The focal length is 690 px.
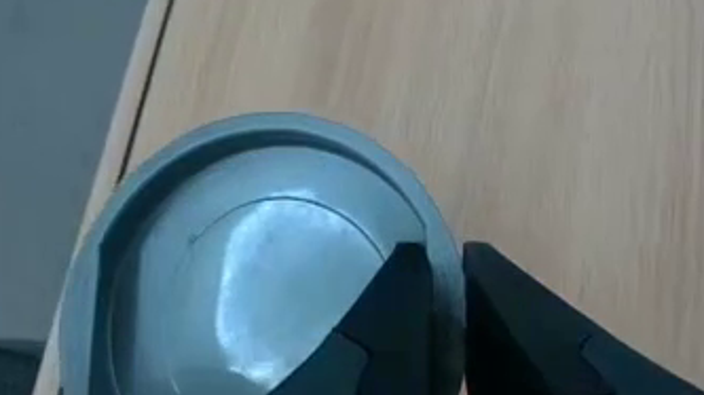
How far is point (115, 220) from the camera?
12.0 centimetres

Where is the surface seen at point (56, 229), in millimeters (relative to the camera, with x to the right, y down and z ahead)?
(-517, 54, 1224)

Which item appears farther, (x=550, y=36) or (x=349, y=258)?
(x=550, y=36)

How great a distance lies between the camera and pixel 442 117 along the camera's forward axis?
7.45 inches

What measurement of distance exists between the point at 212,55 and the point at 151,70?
0.082 feet

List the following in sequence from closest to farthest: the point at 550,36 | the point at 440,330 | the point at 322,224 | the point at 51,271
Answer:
1. the point at 440,330
2. the point at 322,224
3. the point at 550,36
4. the point at 51,271

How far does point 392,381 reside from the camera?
6.5 centimetres

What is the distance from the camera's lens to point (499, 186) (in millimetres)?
181

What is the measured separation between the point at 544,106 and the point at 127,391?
0.123 meters

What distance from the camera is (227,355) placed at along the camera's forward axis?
116mm

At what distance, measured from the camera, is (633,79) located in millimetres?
176

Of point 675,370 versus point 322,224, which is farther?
point 675,370

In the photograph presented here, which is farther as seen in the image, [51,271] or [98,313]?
[51,271]

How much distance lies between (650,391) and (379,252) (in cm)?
5.7

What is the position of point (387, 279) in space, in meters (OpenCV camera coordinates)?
(0.005, 0.011, 0.091)

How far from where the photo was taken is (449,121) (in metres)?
0.189

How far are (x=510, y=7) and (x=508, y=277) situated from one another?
0.393 ft

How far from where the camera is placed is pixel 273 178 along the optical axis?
0.118m

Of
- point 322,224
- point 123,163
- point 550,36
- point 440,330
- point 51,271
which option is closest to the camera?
point 440,330

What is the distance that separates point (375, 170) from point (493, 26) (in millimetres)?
96

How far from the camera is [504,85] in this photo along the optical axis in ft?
0.609

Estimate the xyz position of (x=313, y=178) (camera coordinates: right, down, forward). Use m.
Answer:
(-0.006, -0.003, 0.117)

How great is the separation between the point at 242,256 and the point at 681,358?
108mm
